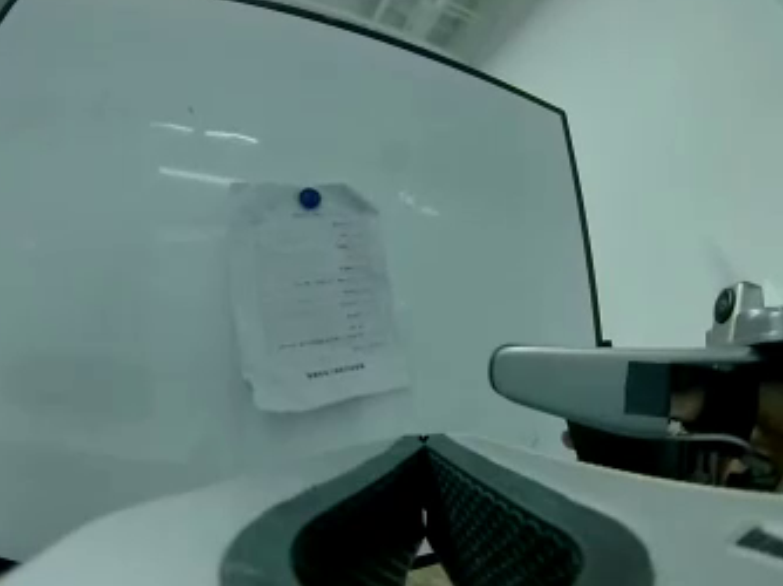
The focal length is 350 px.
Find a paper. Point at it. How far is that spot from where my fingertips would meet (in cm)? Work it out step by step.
Where the fingertips would meet: at (438, 427), depth: about 11.0 cm
Paper: at (310, 289), depth: about 45.5 cm
Forward = object depth - fingertip depth = 45.5 - 11.0 = 34.5 cm
Right of the fingertips: about -14.5 cm
Down from the fingertips: about -2.2 cm
Total distance = sqrt(forward^2 + right^2 + down^2) = sqrt(34.5^2 + (-14.5)^2 + (-2.2)^2) = 37.5 cm
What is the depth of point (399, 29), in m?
2.34
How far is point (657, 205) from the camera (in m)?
1.03
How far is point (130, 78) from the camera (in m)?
0.40
